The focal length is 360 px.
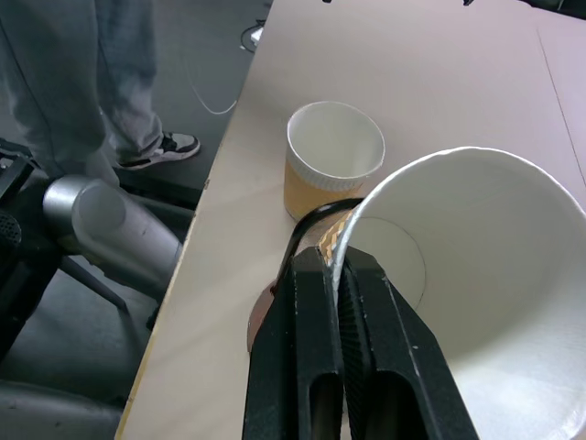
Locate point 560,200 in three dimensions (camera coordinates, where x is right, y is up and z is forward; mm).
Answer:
(69, 5, 90)

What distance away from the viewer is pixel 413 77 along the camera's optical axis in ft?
1.470

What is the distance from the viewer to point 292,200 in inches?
11.61

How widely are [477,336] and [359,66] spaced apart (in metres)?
0.395

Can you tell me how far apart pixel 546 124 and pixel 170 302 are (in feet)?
1.584

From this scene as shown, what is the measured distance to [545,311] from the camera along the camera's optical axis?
0.347 ft

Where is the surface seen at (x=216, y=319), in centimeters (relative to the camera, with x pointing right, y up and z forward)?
(-5.3, -7.2, 26.4)

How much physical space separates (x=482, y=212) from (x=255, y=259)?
0.667 ft

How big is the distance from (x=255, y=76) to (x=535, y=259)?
36.2 cm

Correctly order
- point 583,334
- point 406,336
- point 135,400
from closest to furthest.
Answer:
point 406,336
point 583,334
point 135,400

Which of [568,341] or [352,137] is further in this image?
[352,137]

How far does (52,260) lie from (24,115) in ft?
1.929

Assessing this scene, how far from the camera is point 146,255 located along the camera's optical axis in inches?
16.91

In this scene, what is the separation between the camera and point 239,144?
34.8cm

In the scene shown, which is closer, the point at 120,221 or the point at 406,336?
the point at 406,336

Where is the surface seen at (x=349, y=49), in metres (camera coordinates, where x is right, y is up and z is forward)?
(0.078, 0.218, 0.455)

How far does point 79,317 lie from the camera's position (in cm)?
98.2

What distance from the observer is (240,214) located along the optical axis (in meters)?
0.310

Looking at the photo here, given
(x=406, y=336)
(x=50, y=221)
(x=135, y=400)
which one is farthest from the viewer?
(x=50, y=221)

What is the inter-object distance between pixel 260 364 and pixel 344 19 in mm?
527

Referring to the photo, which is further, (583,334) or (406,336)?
(583,334)

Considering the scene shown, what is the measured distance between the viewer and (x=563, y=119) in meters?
0.457

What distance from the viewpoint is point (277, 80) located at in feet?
1.329
